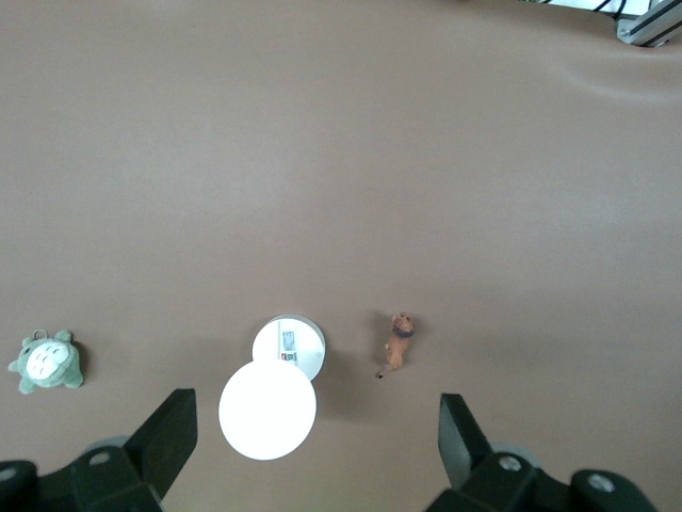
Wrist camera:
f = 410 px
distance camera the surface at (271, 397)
Around 50.0 cm
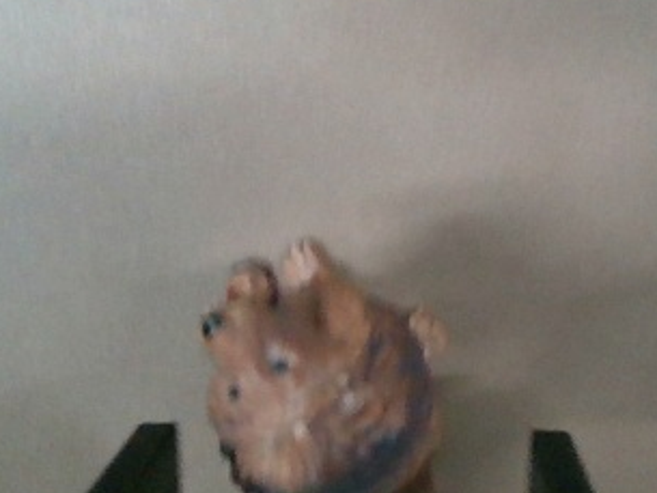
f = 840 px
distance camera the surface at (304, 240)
Around 18.3 cm
